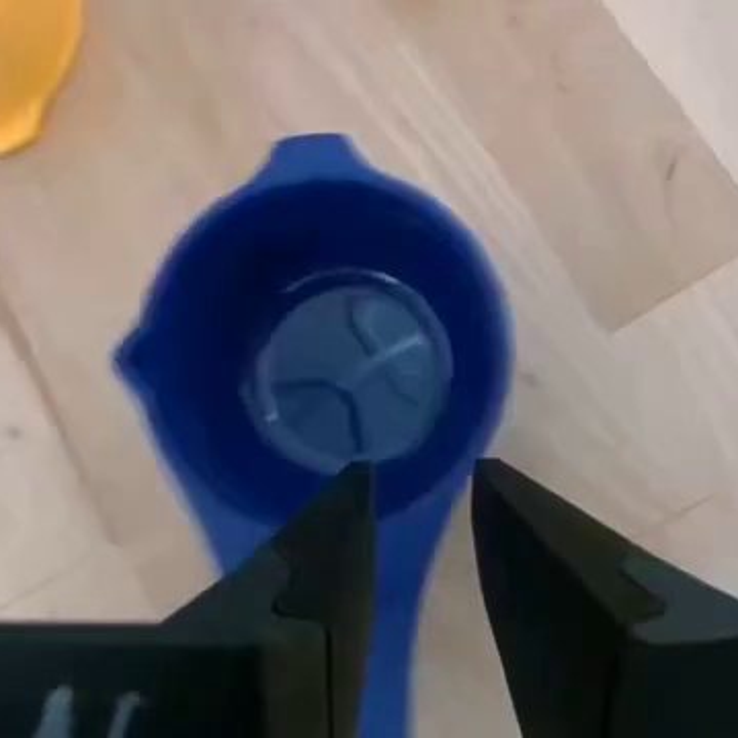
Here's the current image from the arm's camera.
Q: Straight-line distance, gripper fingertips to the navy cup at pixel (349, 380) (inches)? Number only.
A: 2.4
